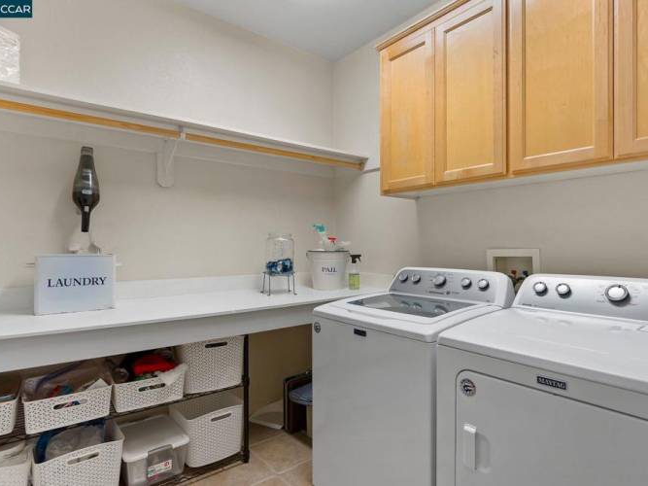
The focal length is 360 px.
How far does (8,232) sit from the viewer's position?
1.83 meters

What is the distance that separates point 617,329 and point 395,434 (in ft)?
2.65

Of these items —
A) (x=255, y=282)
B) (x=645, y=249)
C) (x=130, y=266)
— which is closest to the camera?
(x=645, y=249)

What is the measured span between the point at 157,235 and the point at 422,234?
5.32ft

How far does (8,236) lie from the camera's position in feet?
6.01

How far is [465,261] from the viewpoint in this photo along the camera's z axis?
80.5 inches

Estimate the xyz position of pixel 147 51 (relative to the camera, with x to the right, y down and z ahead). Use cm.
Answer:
(-103, -113, 219)

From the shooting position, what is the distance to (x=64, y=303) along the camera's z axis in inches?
65.2

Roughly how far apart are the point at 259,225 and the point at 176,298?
2.53 feet

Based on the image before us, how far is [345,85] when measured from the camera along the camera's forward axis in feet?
9.38

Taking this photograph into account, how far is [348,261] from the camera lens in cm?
260

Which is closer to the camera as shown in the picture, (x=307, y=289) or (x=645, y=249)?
(x=645, y=249)

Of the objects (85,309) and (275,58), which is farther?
(275,58)

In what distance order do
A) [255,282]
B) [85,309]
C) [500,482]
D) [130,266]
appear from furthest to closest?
[255,282] → [130,266] → [85,309] → [500,482]

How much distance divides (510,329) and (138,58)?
2.39 meters

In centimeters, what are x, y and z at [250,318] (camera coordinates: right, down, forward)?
(-37, 38, 185)

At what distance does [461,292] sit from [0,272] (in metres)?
2.20

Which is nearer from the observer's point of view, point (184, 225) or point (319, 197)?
point (184, 225)

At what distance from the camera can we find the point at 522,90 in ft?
4.73

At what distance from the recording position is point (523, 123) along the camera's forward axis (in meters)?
1.44

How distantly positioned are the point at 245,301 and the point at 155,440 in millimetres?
791

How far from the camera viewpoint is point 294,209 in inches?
110

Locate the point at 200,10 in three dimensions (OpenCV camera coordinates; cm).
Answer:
(-77, -147, 233)
